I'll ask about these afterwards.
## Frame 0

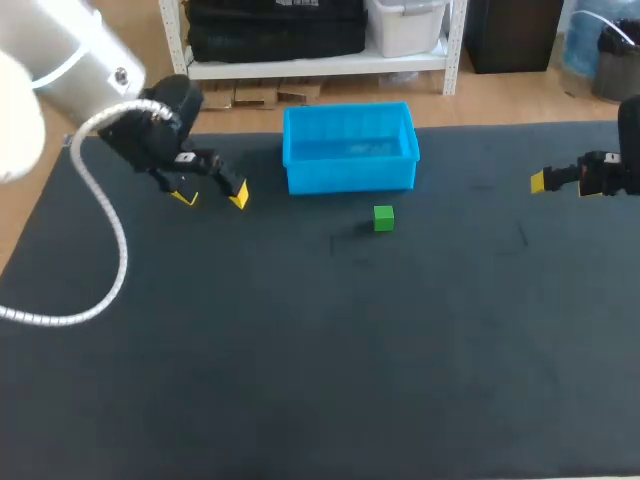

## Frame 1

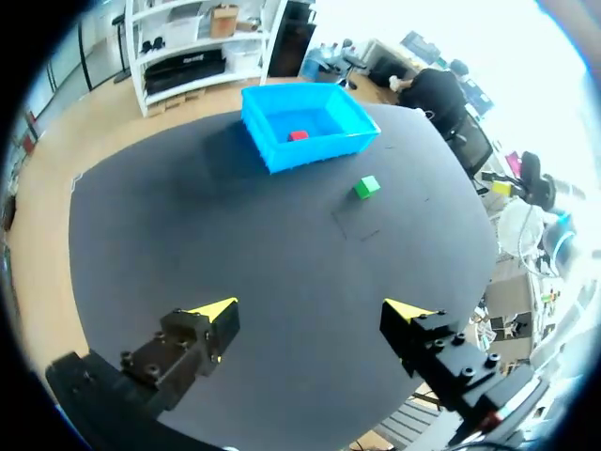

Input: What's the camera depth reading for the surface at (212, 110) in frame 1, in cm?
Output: 118.1
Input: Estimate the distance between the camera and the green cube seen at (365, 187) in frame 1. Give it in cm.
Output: 33.1
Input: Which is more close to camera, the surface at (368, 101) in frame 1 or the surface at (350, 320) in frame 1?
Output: surface at (350, 320) in frame 1
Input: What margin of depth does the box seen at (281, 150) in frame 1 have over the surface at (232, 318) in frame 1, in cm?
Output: 16.8
